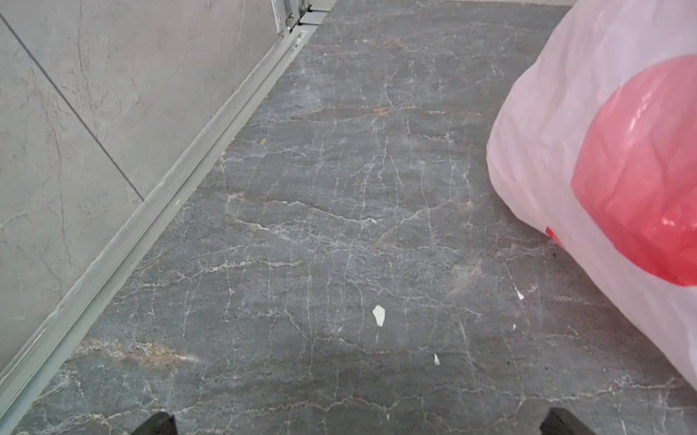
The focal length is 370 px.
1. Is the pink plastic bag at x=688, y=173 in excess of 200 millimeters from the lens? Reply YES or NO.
NO.
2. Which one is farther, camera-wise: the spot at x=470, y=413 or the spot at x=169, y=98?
spot at x=169, y=98
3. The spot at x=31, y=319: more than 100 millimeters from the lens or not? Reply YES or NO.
YES.
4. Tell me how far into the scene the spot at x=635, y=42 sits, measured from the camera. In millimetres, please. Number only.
112
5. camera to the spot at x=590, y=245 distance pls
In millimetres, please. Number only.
137
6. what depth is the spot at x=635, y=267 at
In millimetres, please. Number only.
118
